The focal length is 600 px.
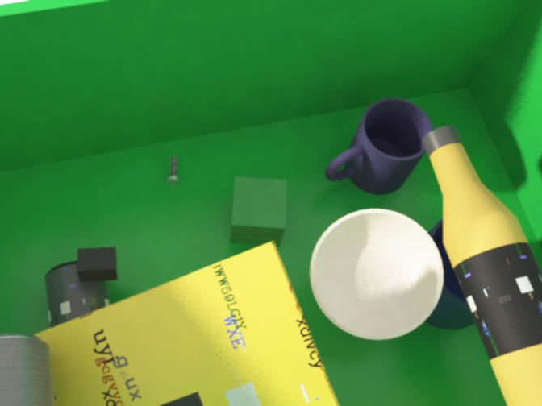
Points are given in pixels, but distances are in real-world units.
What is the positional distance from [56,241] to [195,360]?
8.63 inches

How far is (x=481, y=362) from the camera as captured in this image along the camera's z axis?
1.859 ft

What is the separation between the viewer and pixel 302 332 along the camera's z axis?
0.434m

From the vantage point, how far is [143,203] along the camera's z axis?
60.0 centimetres

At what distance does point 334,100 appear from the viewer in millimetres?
641

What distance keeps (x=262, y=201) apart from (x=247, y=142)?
0.103 m

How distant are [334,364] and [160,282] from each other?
7.08 inches

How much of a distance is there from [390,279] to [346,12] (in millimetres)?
233

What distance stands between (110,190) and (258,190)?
15.7 centimetres

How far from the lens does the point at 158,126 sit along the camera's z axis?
599 mm

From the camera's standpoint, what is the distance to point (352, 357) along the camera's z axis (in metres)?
0.558

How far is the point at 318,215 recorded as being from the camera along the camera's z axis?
0.612 meters

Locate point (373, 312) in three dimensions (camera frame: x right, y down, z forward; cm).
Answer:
(8.9, 9.4, 52.2)

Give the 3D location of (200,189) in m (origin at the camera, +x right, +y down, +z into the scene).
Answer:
(-0.072, -0.014, 0.612)

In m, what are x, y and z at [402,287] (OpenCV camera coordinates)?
(0.114, 0.073, 0.524)

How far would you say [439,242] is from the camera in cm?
60.7

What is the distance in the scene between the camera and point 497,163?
65.5 centimetres
